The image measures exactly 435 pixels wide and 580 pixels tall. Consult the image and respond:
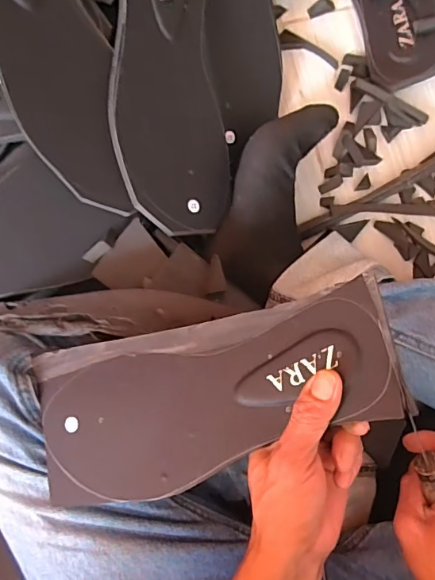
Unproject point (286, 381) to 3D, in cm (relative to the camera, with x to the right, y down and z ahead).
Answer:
(4.3, 5.7, 27.6)

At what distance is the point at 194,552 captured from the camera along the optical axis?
34.1cm

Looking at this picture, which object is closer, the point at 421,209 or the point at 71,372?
the point at 71,372

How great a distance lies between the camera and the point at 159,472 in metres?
0.297

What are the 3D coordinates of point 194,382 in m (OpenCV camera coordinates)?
(-0.014, 0.063, 0.304)

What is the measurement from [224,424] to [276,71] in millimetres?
363

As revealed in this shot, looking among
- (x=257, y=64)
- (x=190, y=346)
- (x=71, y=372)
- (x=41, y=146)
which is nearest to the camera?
(x=190, y=346)

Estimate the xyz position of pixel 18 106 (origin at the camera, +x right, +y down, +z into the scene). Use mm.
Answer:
(-141, -128, 378)

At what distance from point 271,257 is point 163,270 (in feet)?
0.316

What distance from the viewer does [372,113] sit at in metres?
0.495

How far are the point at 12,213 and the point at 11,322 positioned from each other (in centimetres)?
9.0

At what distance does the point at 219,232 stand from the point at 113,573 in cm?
30.0

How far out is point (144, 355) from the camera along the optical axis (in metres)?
0.325

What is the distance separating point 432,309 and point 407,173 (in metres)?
0.167

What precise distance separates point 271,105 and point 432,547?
0.424 metres

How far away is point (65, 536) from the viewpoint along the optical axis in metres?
0.341

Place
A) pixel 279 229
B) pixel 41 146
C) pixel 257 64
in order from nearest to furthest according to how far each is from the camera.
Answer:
pixel 41 146 → pixel 279 229 → pixel 257 64

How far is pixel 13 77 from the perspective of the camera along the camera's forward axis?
37.6cm

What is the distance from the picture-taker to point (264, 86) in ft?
1.598

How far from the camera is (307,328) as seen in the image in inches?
11.04

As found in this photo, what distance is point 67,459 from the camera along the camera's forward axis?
1.076ft

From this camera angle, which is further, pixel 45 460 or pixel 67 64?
pixel 67 64

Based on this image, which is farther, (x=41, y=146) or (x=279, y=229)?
(x=279, y=229)
